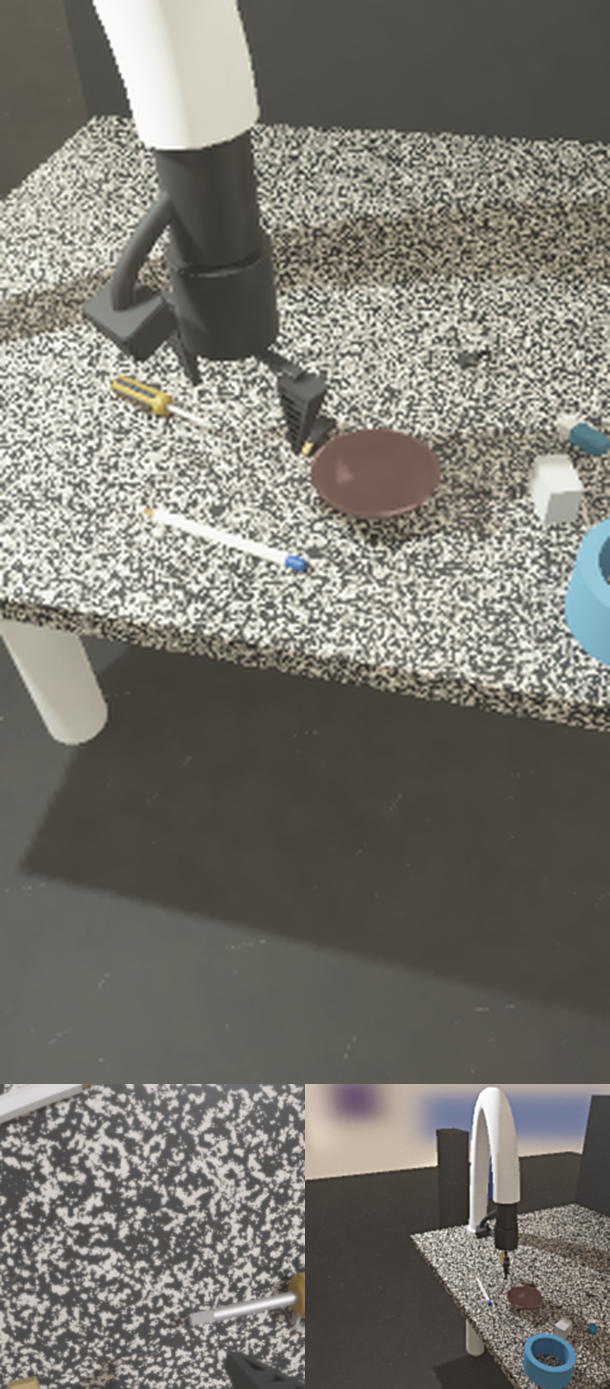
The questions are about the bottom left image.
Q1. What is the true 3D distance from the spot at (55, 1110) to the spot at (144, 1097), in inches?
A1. Just about 1.3 in.

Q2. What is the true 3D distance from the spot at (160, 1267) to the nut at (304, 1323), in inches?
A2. Just about 3.1 in.

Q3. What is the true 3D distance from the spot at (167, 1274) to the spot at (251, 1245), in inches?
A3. Just about 1.5 in.

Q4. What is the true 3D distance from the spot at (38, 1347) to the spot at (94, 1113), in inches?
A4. Just about 3.9 in.

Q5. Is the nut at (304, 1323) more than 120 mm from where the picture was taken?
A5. Yes

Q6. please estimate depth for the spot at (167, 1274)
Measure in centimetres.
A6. 17.3 cm.

